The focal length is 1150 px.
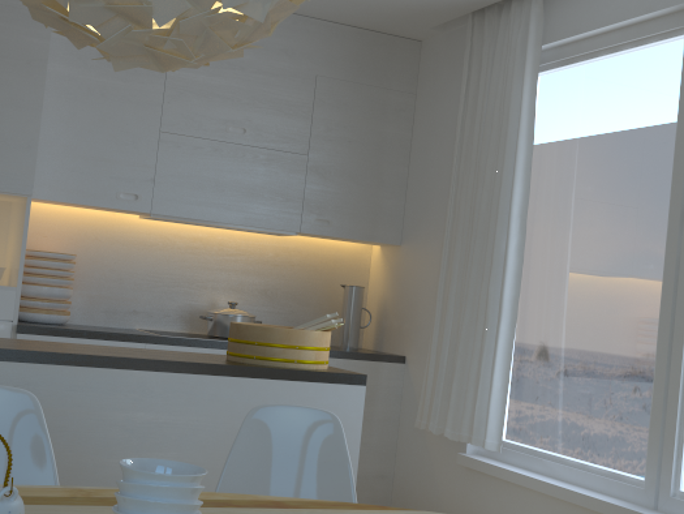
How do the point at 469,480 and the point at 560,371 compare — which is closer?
the point at 560,371

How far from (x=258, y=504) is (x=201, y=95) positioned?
3.67 meters

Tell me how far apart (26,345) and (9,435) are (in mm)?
1017

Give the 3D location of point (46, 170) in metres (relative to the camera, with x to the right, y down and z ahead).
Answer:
(-1.42, -0.42, 5.68)

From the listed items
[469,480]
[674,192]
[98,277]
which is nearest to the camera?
[674,192]

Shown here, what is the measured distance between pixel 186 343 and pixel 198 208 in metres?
0.72

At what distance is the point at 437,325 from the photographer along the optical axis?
5.75 metres

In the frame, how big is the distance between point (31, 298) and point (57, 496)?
3.46m

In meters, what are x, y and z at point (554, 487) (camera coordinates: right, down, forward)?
(0.87, 0.94, 4.68)

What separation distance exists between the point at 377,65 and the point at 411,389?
5.83 ft

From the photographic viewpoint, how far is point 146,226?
20.5 ft

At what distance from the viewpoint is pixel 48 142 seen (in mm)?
5680

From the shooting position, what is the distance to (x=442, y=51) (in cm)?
619

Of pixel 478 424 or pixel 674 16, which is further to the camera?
pixel 478 424

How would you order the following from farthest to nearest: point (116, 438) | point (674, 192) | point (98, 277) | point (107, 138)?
point (98, 277), point (107, 138), point (674, 192), point (116, 438)

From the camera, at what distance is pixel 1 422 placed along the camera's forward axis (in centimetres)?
299

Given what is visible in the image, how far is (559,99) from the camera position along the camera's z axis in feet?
17.2

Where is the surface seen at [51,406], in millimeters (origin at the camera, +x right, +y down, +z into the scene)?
(-918, 473, 3722)

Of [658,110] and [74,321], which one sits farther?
[74,321]

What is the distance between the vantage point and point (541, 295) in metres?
5.19

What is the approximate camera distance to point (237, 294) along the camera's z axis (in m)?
6.45

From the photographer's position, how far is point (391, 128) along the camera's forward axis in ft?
20.9

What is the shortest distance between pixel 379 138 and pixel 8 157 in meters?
1.98
